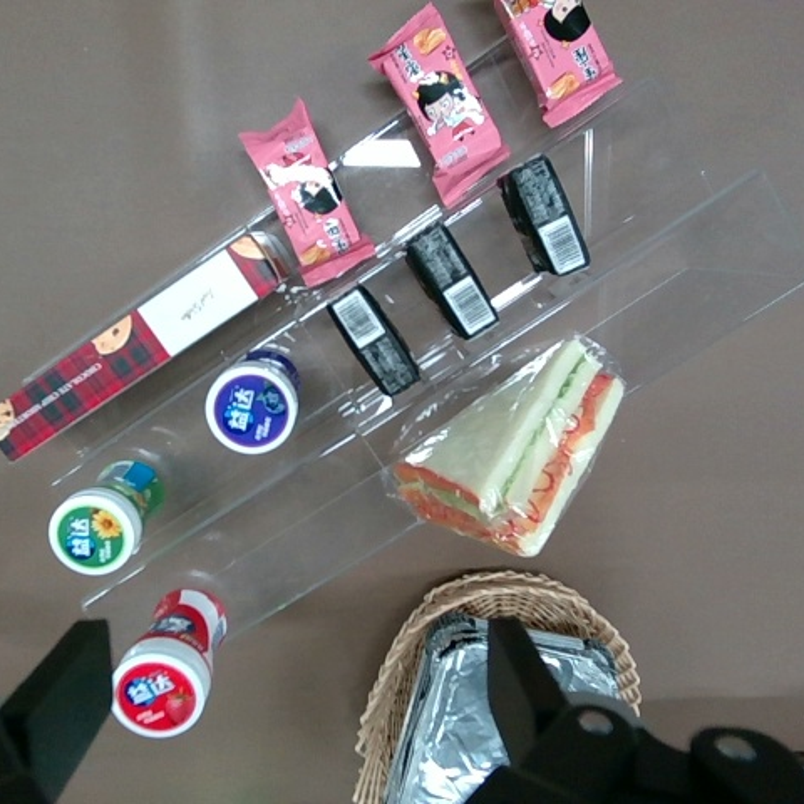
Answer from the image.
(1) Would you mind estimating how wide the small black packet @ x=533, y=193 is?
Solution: 3.4 cm.
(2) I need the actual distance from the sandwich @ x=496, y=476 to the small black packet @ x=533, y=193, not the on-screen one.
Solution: 18.2 cm.
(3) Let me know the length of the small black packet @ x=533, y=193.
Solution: 7.1 cm.
